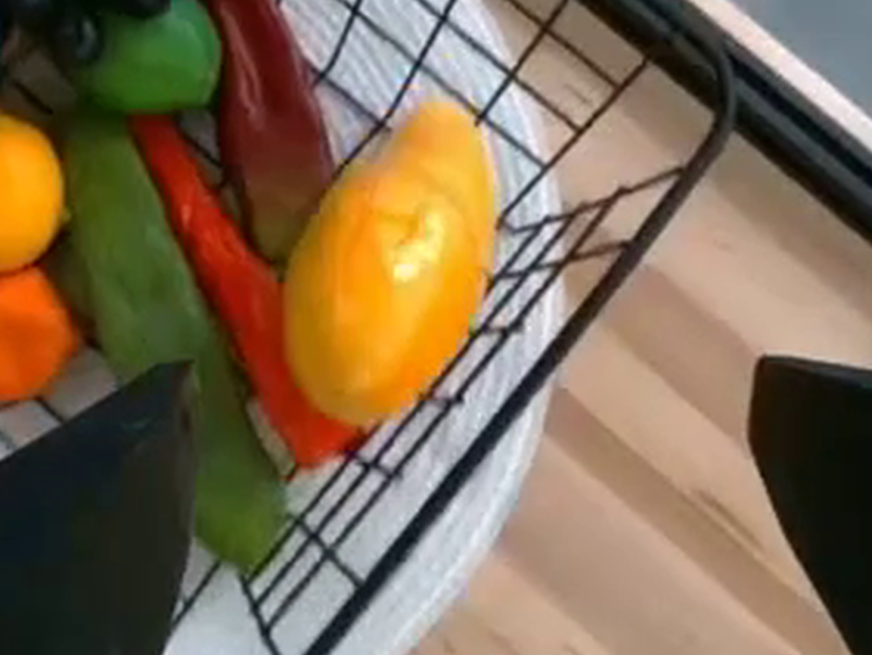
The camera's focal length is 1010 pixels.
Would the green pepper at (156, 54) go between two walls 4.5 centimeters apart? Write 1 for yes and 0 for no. 1
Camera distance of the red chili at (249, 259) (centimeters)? 33.3 centimeters.
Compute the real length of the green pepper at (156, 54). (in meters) 0.046 meters.
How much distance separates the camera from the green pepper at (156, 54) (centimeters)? 31.6 centimeters.
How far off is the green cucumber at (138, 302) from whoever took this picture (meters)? 0.315 meters.
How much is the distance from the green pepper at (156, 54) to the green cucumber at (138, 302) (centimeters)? 7.8 centimeters.
